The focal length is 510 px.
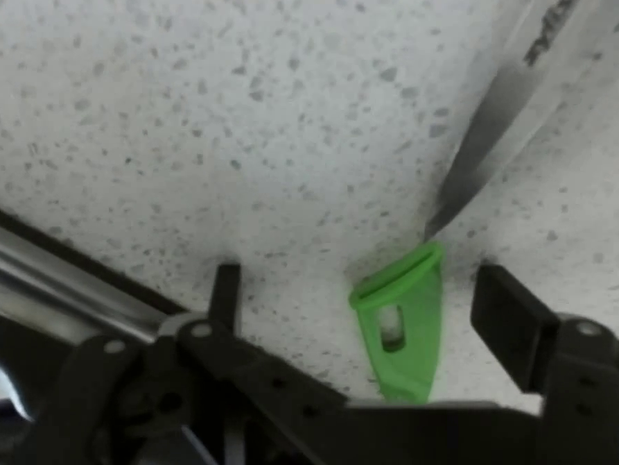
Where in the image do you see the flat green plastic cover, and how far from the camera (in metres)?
(422, 329), 0.175 metres

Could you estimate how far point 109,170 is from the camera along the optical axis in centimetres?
13.1

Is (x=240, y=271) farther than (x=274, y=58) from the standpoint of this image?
Yes

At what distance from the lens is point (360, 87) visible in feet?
0.408

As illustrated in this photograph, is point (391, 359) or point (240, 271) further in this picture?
point (391, 359)

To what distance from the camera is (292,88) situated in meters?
0.123

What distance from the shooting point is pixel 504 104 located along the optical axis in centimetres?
12.7

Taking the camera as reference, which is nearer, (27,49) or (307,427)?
(307,427)

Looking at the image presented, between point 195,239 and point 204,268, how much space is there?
0.040 ft

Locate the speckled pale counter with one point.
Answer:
(161, 121)

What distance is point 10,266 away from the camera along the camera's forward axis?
13.4 cm

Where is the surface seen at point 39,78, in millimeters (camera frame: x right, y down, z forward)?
(-64, -36, 114)

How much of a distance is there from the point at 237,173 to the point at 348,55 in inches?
1.62

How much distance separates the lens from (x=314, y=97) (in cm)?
12.5

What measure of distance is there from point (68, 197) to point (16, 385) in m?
0.051

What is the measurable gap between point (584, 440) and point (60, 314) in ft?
0.432

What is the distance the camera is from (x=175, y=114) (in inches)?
4.87

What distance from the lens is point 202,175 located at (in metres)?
0.135

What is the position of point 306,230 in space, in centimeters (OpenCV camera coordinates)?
(-0.1, -0.1, 15.0)
